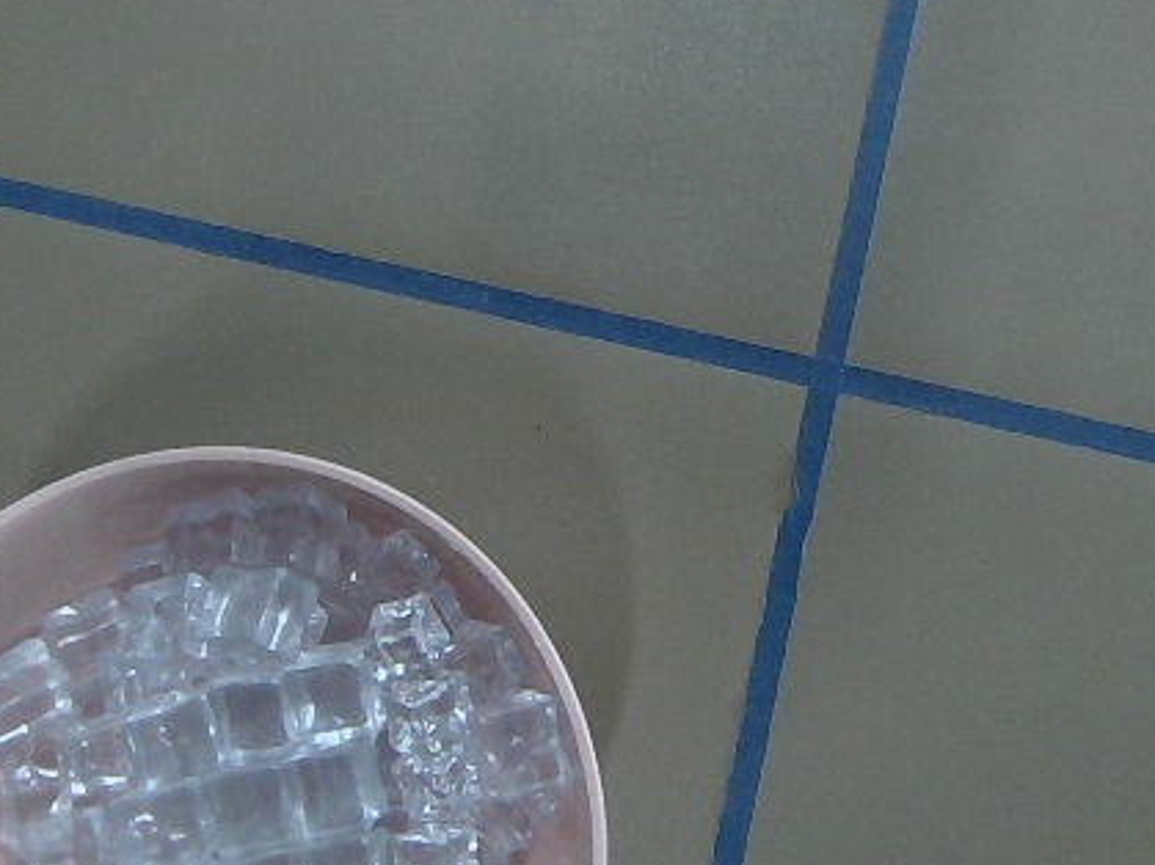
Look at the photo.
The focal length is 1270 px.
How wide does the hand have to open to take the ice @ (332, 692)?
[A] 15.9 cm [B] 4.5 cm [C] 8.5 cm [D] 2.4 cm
D
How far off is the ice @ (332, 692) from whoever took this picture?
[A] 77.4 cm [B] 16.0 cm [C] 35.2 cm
C
